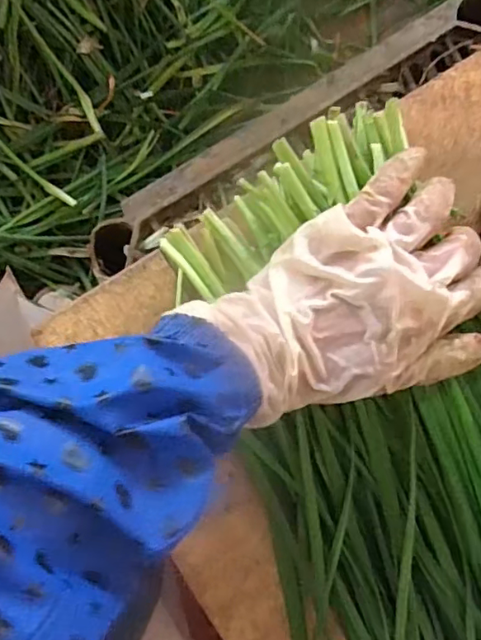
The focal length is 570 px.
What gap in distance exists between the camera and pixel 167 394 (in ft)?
0.699

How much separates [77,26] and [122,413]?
0.460 metres

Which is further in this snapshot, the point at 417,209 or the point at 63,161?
the point at 63,161

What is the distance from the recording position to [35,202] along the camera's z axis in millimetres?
567

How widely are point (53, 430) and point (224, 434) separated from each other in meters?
0.064

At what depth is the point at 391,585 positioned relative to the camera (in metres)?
0.337

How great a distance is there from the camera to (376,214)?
0.896 ft

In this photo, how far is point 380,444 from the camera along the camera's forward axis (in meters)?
0.325

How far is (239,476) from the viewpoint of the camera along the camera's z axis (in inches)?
13.63

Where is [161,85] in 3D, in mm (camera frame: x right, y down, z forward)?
(-80, -238, 574)

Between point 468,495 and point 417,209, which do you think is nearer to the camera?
point 417,209

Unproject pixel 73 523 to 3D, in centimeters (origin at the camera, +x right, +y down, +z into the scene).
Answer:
(-5.9, 7.2, 20.2)

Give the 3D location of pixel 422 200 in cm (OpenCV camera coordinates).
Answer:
(9.0, -6.0, 27.9)

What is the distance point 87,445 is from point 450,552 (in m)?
0.239

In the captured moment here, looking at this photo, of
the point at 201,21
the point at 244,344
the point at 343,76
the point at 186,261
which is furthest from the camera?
the point at 201,21

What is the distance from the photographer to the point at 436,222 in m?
0.278

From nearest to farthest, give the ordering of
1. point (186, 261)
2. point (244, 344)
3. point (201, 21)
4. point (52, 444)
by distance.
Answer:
1. point (52, 444)
2. point (244, 344)
3. point (186, 261)
4. point (201, 21)

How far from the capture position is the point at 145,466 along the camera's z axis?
0.215 meters

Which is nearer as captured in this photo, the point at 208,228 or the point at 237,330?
the point at 237,330

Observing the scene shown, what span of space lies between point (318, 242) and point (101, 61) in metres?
0.384

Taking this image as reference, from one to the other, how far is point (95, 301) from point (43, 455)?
6.18 inches

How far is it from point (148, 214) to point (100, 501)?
0.204m

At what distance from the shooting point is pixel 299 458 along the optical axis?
33.6 centimetres
